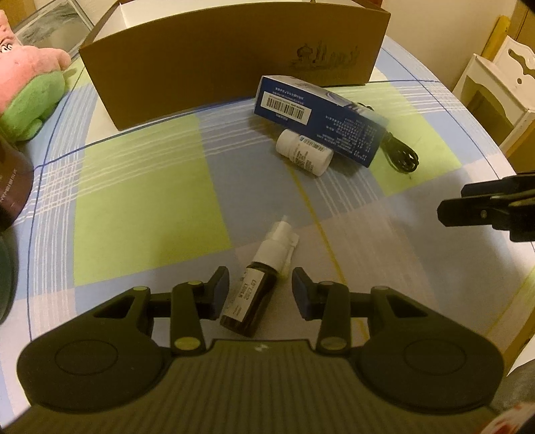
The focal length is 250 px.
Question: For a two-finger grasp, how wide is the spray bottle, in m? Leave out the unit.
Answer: 0.022

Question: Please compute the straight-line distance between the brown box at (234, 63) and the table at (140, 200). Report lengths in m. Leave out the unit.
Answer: 0.169

